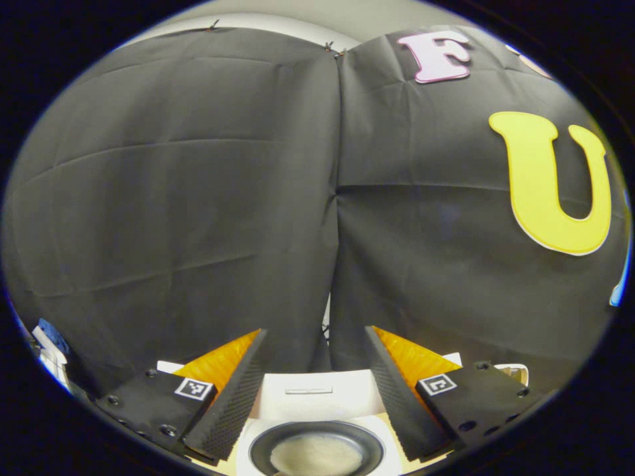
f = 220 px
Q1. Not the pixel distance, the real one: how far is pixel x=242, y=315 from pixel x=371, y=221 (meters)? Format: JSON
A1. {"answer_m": 0.508}

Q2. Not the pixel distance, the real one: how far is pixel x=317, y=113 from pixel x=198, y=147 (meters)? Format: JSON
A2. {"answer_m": 0.388}

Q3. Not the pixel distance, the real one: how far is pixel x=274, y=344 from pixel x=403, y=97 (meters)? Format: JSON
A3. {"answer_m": 0.985}

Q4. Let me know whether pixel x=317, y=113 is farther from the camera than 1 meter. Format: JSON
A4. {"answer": false}

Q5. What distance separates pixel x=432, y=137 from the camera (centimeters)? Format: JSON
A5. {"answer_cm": 40.1}

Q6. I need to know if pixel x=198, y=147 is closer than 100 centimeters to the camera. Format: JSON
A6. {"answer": true}

